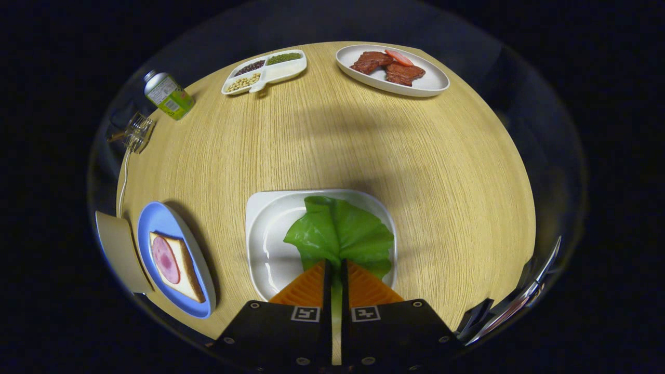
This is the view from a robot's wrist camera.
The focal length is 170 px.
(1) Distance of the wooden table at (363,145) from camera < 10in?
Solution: Yep.
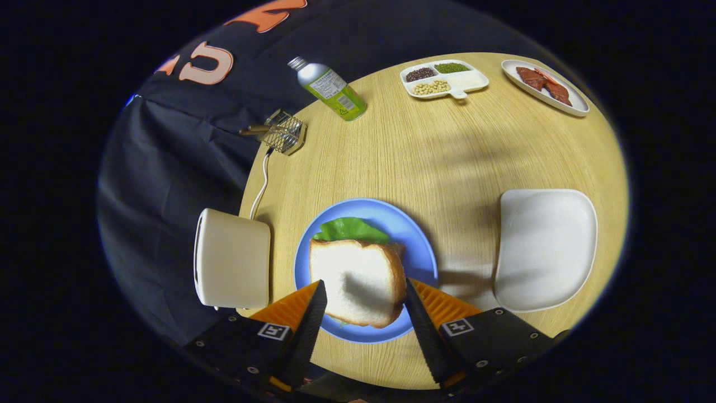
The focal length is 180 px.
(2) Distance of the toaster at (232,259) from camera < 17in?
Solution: Yep.
